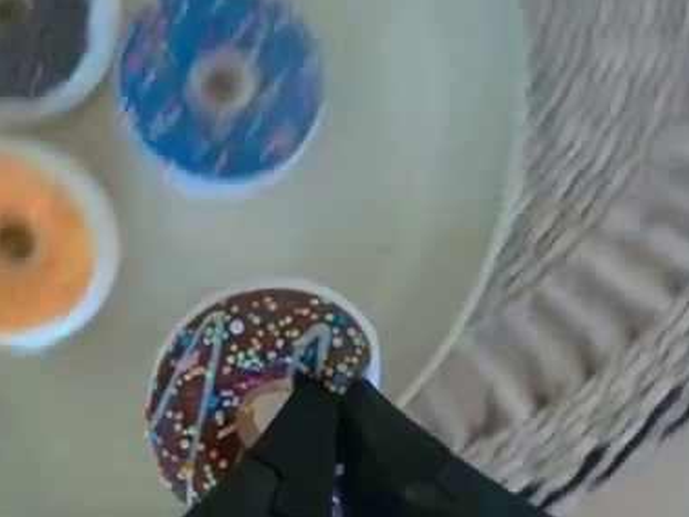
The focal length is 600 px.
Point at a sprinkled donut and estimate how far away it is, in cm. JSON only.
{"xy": [271, 331], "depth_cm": 10.7}
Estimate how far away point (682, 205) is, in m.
0.17
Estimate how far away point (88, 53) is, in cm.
13.4
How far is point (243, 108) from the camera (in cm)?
13.5
